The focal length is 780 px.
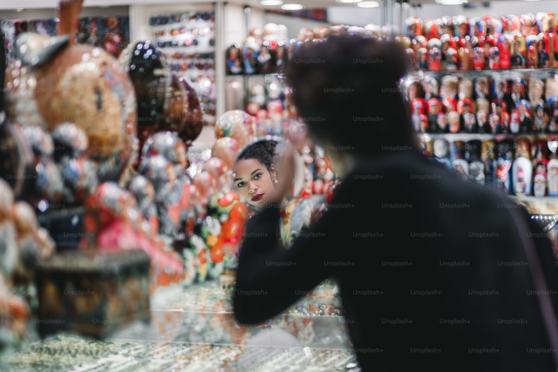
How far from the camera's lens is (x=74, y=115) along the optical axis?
134cm

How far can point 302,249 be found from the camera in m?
1.12

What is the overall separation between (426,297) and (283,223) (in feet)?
2.55

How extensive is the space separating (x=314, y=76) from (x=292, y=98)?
6 cm

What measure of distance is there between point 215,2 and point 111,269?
165 inches

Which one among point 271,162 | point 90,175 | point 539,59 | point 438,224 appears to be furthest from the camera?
point 539,59

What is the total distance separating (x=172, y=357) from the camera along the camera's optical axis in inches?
64.5

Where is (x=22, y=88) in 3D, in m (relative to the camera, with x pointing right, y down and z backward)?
(-0.44, -0.17, -1.32)

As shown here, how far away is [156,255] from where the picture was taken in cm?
146

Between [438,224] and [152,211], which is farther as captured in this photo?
[152,211]

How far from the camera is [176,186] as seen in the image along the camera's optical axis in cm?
161

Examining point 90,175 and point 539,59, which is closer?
point 90,175

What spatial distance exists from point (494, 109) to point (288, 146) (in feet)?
14.0

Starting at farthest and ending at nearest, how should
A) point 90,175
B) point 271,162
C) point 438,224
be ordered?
1. point 271,162
2. point 90,175
3. point 438,224

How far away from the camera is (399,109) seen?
3.85ft

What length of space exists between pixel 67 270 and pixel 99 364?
376 mm

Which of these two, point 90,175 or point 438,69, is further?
point 438,69

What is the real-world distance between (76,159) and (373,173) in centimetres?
55

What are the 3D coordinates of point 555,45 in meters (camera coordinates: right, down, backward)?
(1.79, -0.91, -5.01)

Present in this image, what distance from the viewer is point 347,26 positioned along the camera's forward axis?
15.4 feet

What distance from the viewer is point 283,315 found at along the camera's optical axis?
184 centimetres

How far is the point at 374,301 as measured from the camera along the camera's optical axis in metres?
1.16

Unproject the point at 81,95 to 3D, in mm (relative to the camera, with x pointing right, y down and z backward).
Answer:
(-342, -158, -1348)
